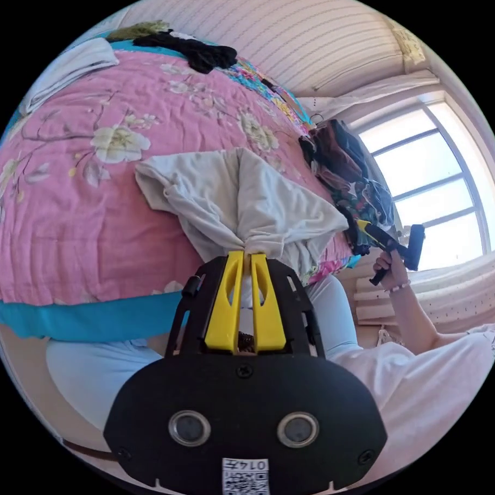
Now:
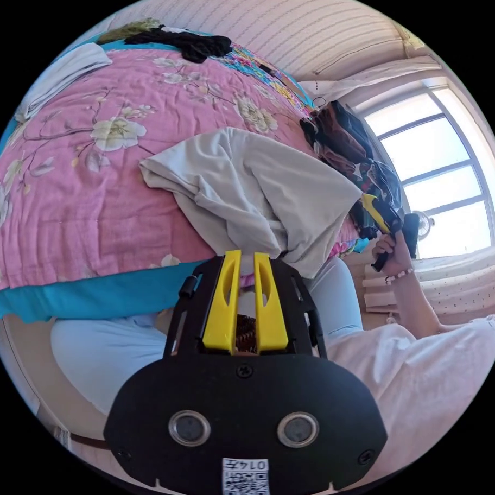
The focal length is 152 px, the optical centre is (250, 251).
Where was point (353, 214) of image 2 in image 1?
[347, 232]
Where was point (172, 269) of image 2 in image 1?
[174, 295]
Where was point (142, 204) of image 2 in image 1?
[145, 227]
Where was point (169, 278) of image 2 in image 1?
[171, 303]
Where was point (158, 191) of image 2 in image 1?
[162, 214]
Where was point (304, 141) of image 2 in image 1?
[303, 160]
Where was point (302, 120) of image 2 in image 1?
[300, 138]
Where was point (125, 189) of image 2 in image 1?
[126, 208]
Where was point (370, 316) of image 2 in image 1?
[363, 328]
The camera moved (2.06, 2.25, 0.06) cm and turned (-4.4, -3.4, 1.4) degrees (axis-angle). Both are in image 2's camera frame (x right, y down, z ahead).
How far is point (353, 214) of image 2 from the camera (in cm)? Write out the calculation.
Match in image 1: (347, 232)
Lens distortion: too large to triangulate
Depth ≈ 63.5 cm
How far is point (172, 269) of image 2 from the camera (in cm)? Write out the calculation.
Match in image 1: (174, 295)
Lens distortion: too large to triangulate
Depth ≈ 19.9 cm
